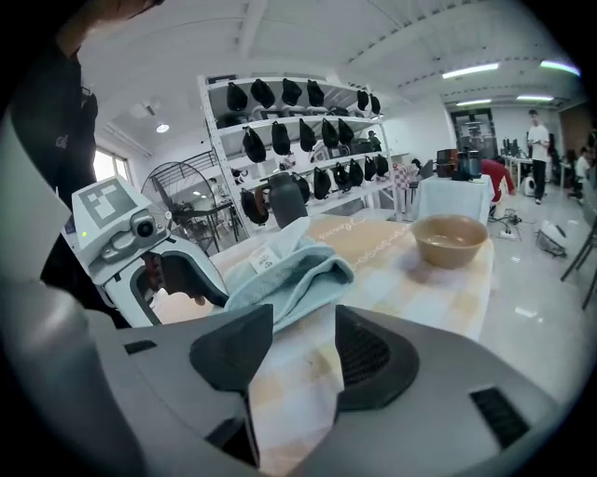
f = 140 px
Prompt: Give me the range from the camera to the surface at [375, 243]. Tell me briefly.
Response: I'd say 27.0 centimeters.

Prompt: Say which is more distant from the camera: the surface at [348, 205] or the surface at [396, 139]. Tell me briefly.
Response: the surface at [396, 139]

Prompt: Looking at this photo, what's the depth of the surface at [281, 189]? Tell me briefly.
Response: Roughly 50.4 centimeters from the viewpoint.

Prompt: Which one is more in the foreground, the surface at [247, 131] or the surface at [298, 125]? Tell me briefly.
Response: Going with the surface at [247, 131].

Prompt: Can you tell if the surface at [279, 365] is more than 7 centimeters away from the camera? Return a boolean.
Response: true

